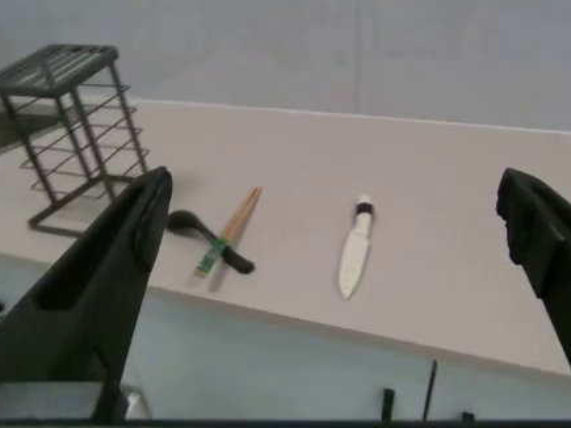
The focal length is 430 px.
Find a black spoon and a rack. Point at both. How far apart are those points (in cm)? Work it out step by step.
Black spoon: pixel (183, 222), depth: about 55.8 cm
Rack: pixel (34, 79), depth: about 49.2 cm
Gap in the image plane: about 22.9 cm
Depth gap = 55.8 - 49.2 = 6.6 cm
Distance = sqrt(gap in the image plane^2 + depth gap^2) = sqrt(22.9^2 + 6.6^2) = 23.8 cm
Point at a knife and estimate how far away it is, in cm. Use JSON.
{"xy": [357, 243], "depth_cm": 52.3}
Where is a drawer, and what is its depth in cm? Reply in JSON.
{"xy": [232, 368], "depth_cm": 53.2}
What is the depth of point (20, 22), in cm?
109.3
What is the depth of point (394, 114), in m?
0.948
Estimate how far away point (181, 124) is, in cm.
92.3
